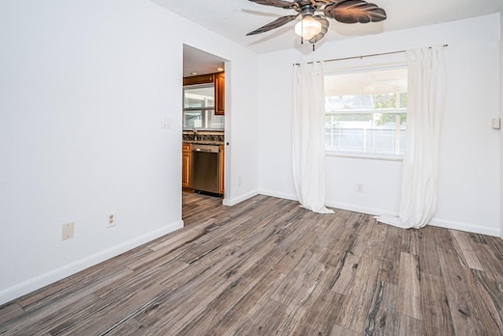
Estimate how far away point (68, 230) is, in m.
1.941
